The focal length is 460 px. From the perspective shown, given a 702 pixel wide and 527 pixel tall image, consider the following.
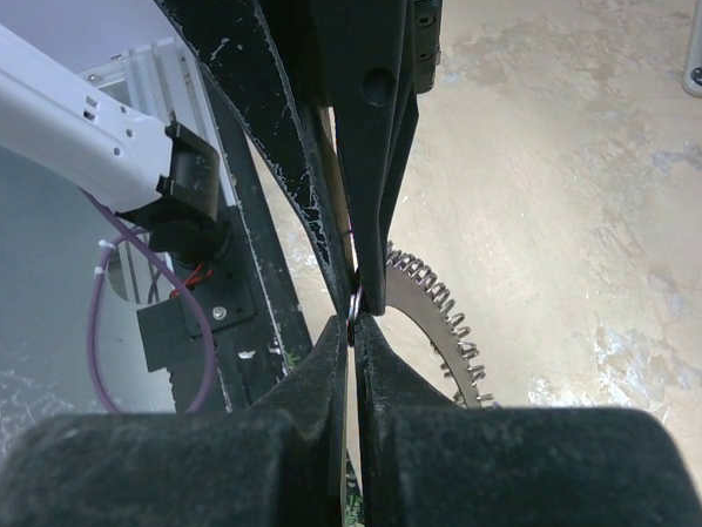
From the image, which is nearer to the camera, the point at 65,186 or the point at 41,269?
the point at 41,269

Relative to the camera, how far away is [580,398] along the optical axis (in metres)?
0.42

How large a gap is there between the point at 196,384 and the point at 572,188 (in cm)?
43.6

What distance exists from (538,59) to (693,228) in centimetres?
26.3

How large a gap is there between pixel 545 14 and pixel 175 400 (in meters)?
0.63

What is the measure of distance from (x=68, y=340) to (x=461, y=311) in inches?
15.58

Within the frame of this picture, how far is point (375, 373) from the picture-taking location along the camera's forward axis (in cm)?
8.9

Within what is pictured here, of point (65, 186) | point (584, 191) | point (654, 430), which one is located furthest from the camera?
point (65, 186)

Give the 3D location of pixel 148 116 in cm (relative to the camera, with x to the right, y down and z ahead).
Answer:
(-15.1, -10.9, 34.2)

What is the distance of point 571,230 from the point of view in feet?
1.56

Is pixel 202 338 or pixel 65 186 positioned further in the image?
pixel 65 186

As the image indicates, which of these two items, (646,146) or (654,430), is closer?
(654,430)

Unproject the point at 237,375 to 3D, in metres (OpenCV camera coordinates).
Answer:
(-0.108, 0.107, 0.441)

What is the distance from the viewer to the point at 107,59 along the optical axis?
1.934 feet

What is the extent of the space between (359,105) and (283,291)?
377 millimetres

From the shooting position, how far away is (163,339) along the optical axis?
45.5cm

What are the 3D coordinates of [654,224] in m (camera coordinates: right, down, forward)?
(0.315, -0.040, 0.473)

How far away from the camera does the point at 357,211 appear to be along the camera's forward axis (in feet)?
0.43

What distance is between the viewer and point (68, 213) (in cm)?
51.6

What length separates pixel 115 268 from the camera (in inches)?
19.20

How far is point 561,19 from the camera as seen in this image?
22.81 inches

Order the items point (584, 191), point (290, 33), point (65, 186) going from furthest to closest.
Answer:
point (65, 186), point (584, 191), point (290, 33)

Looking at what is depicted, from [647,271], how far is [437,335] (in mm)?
370
